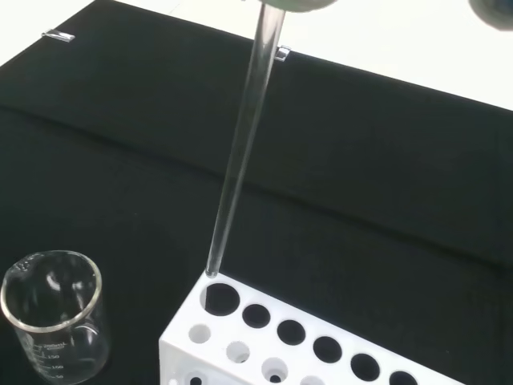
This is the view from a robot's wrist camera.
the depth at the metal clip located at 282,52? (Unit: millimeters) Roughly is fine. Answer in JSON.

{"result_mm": 820}

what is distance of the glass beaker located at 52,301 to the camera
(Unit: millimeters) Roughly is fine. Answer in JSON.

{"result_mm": 384}

